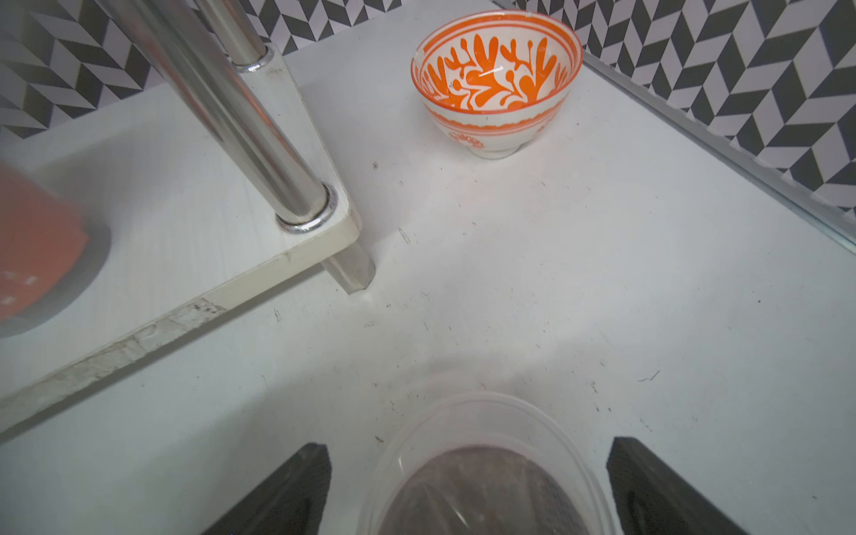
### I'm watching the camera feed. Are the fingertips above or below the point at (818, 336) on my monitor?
below

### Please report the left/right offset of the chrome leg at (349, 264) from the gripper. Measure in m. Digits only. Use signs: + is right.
-0.066

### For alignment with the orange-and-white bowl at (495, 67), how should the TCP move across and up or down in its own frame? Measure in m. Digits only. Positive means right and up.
(+0.031, +0.124)

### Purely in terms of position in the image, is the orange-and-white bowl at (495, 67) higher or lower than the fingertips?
higher

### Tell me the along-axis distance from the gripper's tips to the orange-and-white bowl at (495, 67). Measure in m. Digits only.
0.235

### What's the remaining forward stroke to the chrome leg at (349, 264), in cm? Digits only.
10.2

